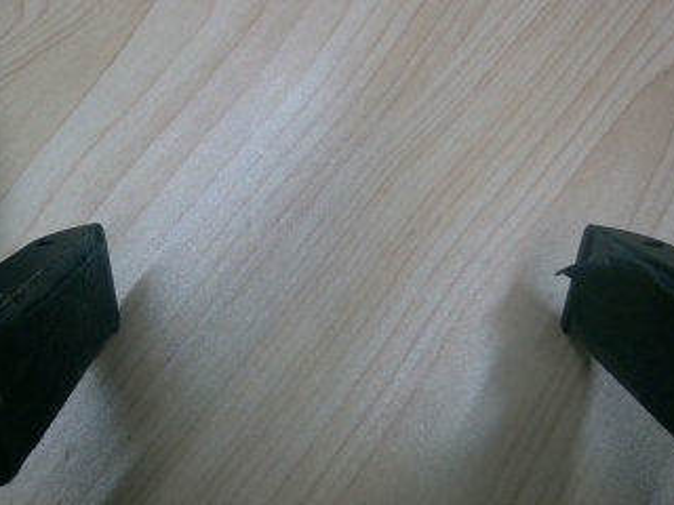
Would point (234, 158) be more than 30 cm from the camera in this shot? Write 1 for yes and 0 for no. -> 0
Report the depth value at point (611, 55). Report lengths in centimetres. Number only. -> 12.7
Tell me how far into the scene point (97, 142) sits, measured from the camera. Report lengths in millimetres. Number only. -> 108
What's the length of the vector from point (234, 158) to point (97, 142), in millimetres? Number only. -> 34
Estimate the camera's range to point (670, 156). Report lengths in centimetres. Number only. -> 11.7
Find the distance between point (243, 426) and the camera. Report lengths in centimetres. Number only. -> 8.9
